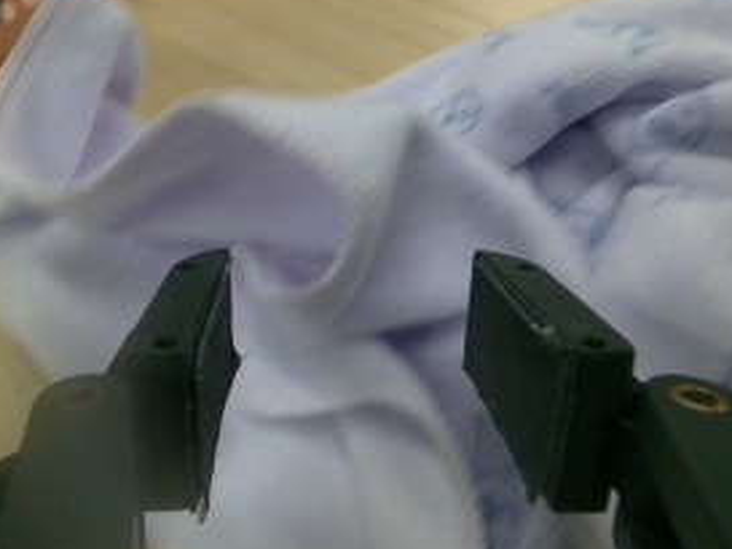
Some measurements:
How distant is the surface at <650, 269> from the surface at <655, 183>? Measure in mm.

About 34 millimetres.

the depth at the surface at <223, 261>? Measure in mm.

Depth: 95 millimetres.

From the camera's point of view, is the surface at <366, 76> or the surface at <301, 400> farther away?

The surface at <366, 76> is more distant.

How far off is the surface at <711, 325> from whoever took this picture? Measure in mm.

Approximately 121 millimetres.

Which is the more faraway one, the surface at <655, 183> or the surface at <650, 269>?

The surface at <655, 183>.

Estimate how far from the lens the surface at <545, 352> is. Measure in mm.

The depth is 76 millimetres.

